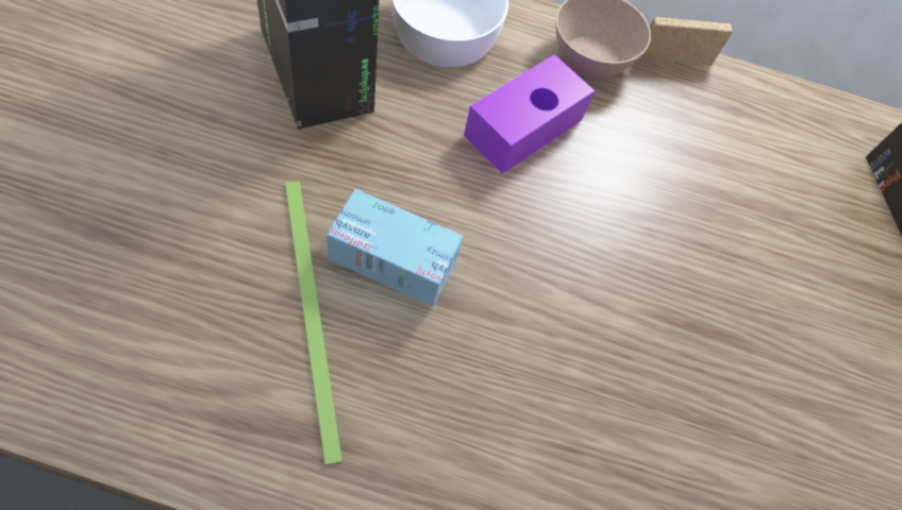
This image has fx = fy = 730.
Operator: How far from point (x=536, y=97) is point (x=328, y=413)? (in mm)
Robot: 303
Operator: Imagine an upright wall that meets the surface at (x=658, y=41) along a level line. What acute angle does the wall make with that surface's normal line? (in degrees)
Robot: 90
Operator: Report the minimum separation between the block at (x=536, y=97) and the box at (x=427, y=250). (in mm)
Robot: 90
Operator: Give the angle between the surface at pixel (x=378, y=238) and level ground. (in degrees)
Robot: 0
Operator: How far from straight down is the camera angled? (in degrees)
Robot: 29
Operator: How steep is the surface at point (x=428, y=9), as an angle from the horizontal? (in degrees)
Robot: 0
